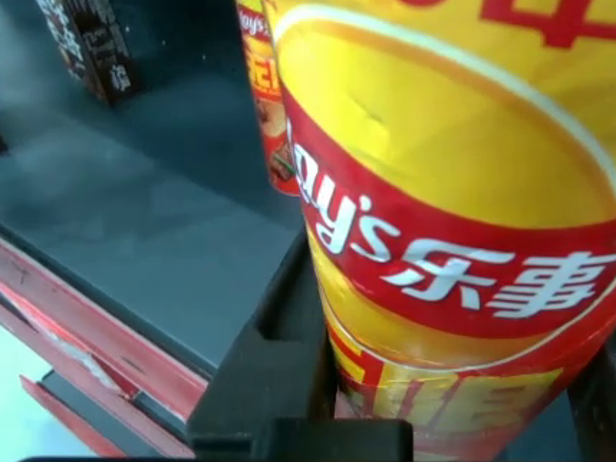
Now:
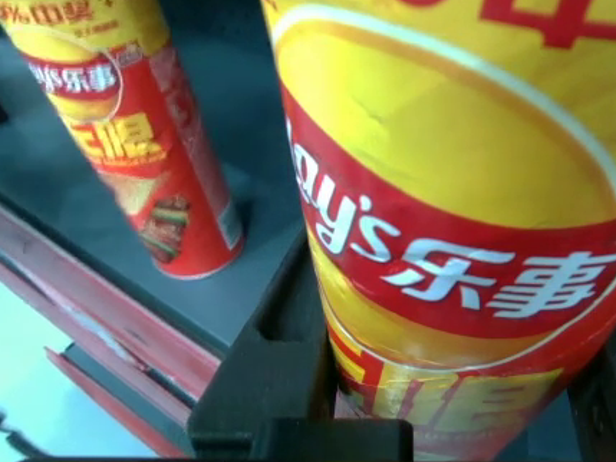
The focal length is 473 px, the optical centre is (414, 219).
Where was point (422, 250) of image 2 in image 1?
on the gripper
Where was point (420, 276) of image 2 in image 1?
on the gripper
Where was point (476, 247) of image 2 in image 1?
on the gripper
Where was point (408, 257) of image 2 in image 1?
on the gripper
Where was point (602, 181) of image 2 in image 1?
on the gripper
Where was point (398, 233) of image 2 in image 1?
on the gripper
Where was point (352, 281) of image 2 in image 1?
on the gripper
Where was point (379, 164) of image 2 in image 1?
on the gripper
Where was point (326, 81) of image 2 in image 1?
on the gripper
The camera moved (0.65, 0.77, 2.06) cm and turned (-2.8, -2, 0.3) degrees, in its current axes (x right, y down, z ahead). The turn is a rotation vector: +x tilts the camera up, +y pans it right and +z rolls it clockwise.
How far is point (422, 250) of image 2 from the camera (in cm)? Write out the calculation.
In image 1: it moves with the camera, so can't triangulate
Estimated depth ≈ 5.8 cm
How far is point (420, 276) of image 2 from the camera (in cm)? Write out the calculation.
In image 1: it moves with the camera, so can't triangulate
Estimated depth ≈ 6.1 cm
